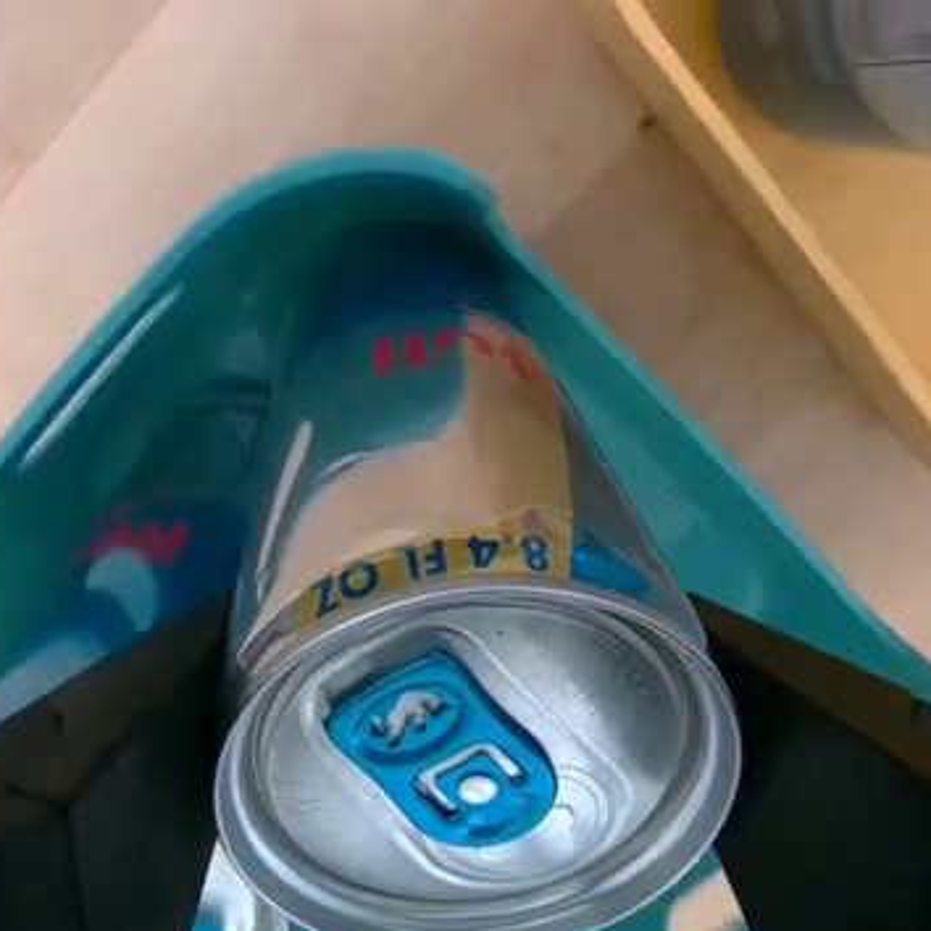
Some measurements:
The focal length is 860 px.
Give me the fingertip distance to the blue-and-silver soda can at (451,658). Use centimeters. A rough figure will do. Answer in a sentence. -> Measured at the fingertips, my distance to the blue-and-silver soda can at (451,658) is 3 centimetres.
